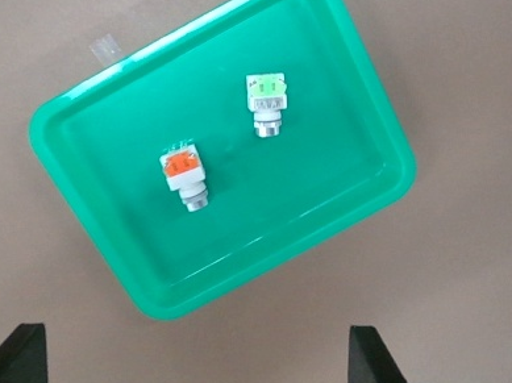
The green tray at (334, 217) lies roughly 400 millimeters from the fingertips.
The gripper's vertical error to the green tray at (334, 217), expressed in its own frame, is 50 millimeters down.
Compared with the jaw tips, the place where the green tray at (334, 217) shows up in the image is higher.
